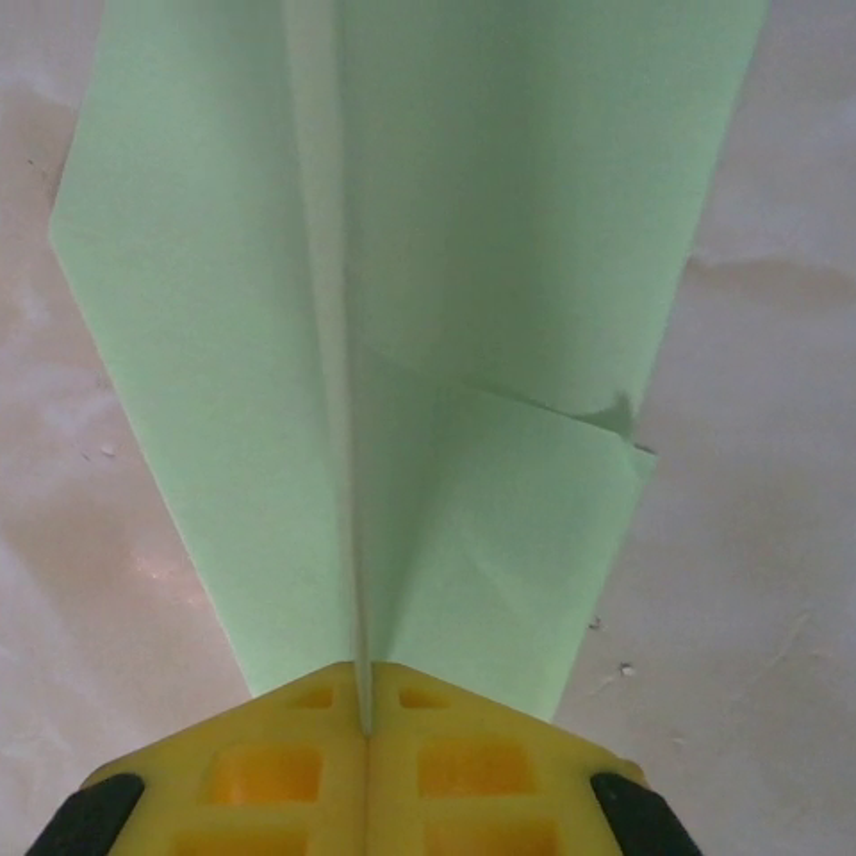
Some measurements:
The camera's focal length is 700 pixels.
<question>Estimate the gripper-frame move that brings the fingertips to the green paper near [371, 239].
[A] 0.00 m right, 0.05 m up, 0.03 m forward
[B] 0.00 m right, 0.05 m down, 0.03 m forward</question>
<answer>[A]</answer>
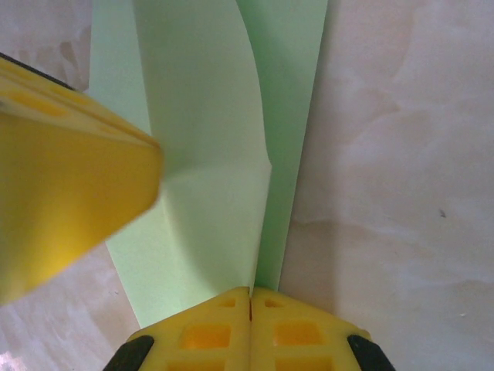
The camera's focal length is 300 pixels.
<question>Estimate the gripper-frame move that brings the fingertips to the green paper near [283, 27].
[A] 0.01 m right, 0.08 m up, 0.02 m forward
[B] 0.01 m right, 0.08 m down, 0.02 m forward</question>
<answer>[A]</answer>
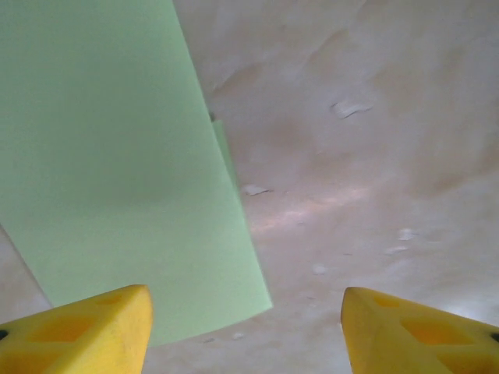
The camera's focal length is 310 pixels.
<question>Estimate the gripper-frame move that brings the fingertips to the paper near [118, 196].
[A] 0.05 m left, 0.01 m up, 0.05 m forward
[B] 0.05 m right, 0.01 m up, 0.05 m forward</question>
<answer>[A]</answer>
